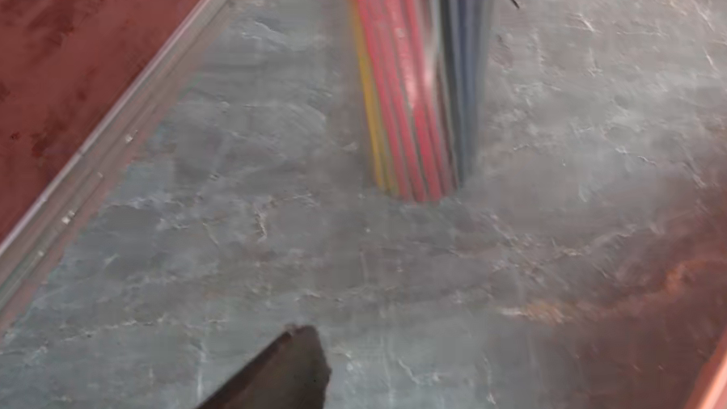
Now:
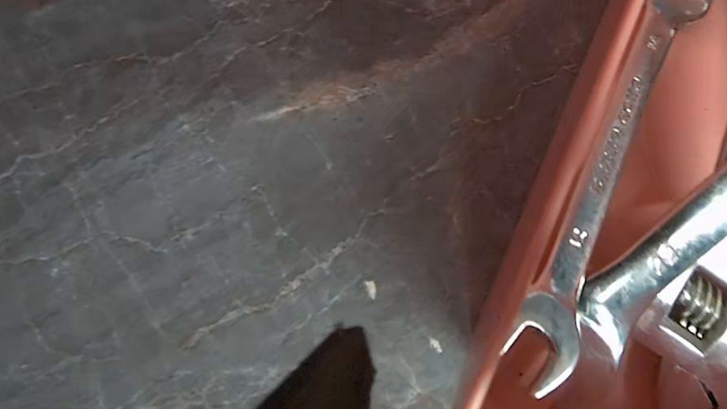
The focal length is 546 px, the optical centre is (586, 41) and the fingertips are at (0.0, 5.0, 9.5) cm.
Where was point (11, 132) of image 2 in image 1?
[367, 267]
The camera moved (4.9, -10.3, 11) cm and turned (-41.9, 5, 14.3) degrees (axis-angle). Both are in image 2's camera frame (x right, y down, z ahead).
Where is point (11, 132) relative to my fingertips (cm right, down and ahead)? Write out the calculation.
Same point in image 1: (367, 267)
Lens distortion: small
With the camera's turn undone = (367, 267) rotated by (41.9, -5, -14.3) degrees = (334, -93)
Shift in x = 334 - 11 = 323 px
Pixels from centre = 334 - 586 = -252 px
Depth = (focal length * move right - pixels from centre * move ahead) / shift = (546 * 4.9 - (-252) * 11) / 323 = (2675.4 - (-2772)) / 323 = 5447.4 / 323 = 16.9 cm
Right of the camera ~ -17.9 cm
Down from the camera ~ 2.6 cm
Offset = (right, down, depth) - fingertips = (-17.9, 2.6, 16.9) - (0.0, 5.0, 9.5) = (-17.9, -2.4, 7.4) cm
Would closing now pinch that exact spot? no
